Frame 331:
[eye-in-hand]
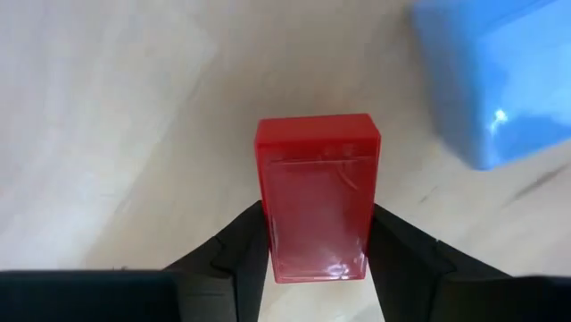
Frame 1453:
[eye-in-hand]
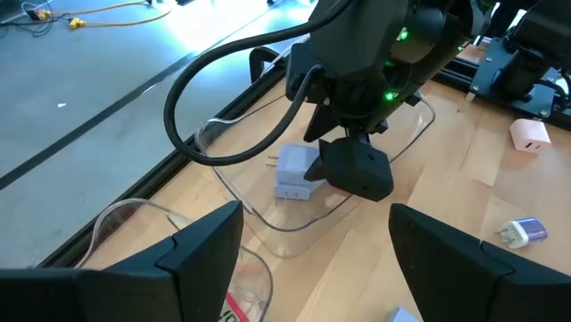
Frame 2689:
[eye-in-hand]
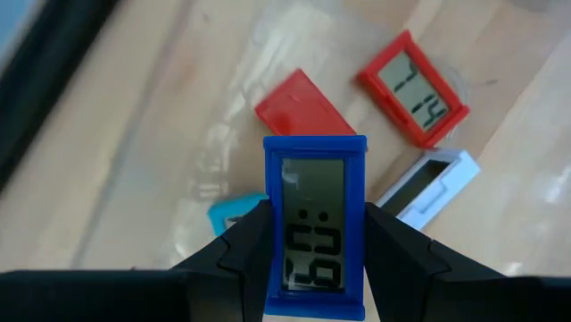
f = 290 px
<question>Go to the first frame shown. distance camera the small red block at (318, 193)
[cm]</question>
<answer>The depth is 8.6 centimeters.</answer>
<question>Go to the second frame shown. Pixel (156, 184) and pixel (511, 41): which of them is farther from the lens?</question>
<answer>It's pixel (511, 41).</answer>
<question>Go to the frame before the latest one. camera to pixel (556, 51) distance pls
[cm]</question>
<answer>Approximately 40.8 centimeters.</answer>
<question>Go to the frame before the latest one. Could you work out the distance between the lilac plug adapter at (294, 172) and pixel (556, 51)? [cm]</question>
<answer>Around 41.5 centimeters.</answer>
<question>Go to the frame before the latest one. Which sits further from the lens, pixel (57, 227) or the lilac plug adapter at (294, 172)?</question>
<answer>Pixel (57, 227) is the more distant one.</answer>
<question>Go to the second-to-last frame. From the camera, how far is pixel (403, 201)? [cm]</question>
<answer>Estimated at 39.2 centimeters.</answer>
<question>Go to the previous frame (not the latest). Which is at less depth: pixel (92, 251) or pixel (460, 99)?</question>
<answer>Looks like pixel (92, 251).</answer>
